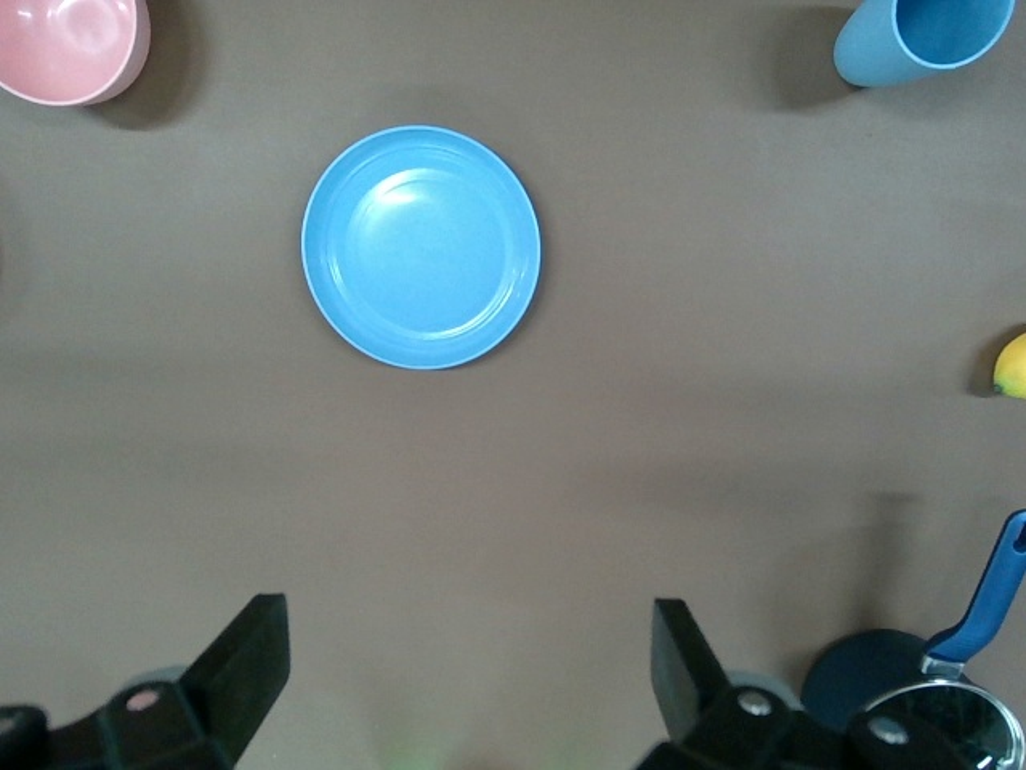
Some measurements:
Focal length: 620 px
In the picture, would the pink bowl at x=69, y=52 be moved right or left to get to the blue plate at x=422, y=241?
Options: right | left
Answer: right
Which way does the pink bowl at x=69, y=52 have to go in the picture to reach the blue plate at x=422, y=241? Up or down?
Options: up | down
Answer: down
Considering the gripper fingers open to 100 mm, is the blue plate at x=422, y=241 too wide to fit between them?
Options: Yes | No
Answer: Yes
